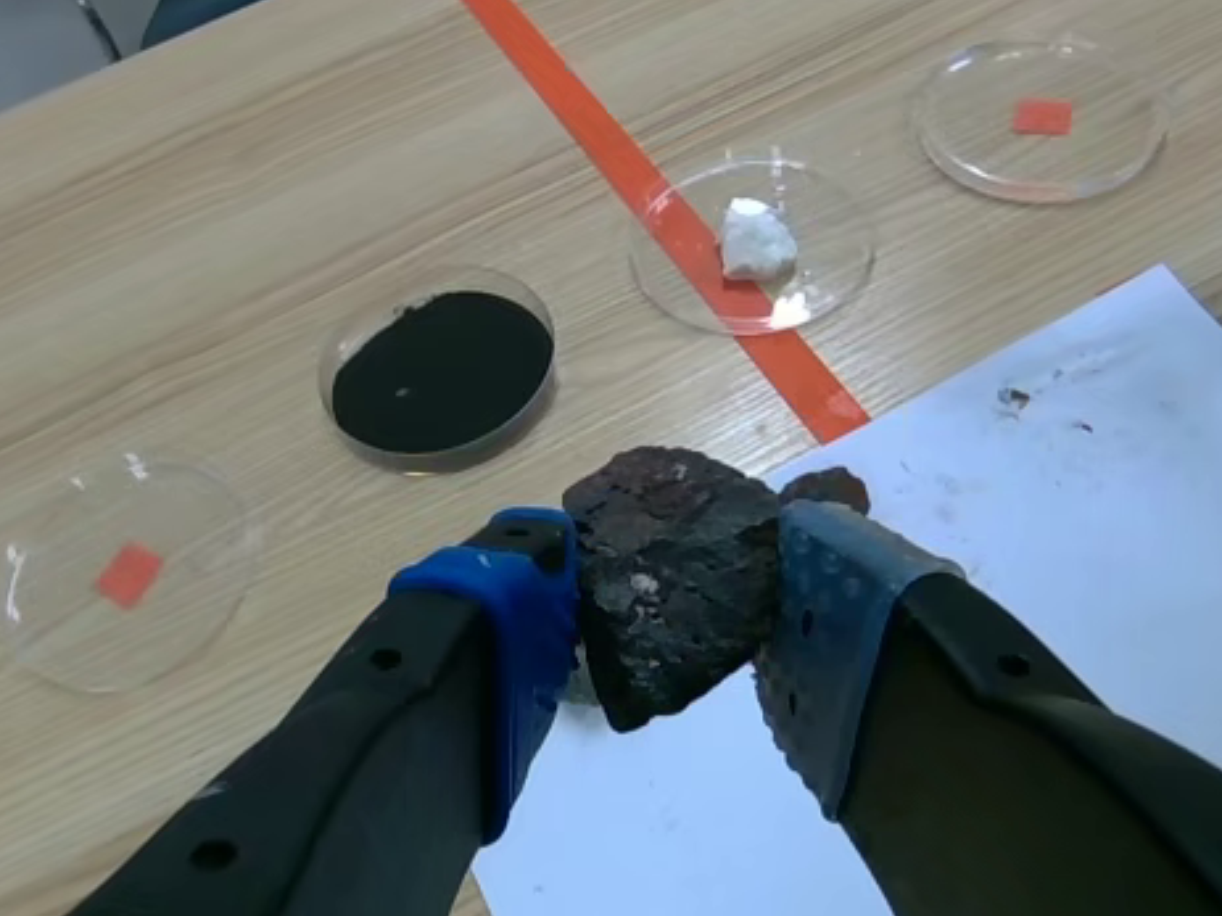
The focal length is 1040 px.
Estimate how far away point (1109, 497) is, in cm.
32.2
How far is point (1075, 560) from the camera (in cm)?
31.3
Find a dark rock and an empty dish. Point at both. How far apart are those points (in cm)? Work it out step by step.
Dark rock: pixel (650, 560), depth ≈ 12.0 cm
Empty dish: pixel (117, 571), depth ≈ 36.4 cm
Offset in the image plane ≈ 17.0 cm
Depth offset = 36.4 − 12.0 = 24.4 cm
Total distance = √(offset in the image plane² + depth offset²) = √(17.0² + 24.4²) = 29.7 cm
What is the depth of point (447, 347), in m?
0.390
